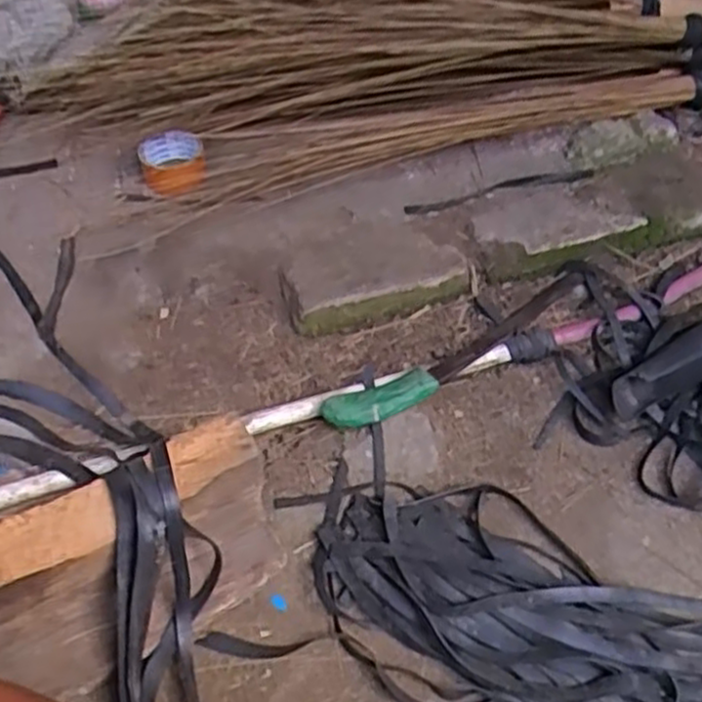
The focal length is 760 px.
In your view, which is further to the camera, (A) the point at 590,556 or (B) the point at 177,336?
(B) the point at 177,336

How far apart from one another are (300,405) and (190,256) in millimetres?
236

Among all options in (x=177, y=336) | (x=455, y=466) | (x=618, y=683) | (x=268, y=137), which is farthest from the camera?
(x=268, y=137)

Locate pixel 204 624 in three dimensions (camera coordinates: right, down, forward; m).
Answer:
(-0.126, 0.235, 0.665)

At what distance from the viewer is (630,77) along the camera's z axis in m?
0.985

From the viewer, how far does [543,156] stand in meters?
0.981

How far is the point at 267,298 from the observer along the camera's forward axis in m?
0.868

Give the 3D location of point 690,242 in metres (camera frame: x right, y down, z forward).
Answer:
(0.427, -0.136, 0.930)

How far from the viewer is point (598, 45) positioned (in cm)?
95.3

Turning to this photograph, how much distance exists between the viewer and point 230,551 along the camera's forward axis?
0.696 m

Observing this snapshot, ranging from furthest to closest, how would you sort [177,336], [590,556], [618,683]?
1. [177,336]
2. [590,556]
3. [618,683]

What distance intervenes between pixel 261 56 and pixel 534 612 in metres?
0.679

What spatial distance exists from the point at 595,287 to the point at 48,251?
0.647 metres

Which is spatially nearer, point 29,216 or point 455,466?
point 455,466

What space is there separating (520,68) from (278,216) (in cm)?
37.8

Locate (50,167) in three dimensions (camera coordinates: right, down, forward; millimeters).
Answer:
(-388, -237, 982)

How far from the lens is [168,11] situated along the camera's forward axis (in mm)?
884

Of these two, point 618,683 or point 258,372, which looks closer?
point 618,683

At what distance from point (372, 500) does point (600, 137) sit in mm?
567

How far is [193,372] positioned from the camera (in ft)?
2.712

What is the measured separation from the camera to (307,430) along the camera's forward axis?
77.8cm

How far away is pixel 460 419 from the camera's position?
31.14 inches

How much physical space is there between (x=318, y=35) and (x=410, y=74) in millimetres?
128
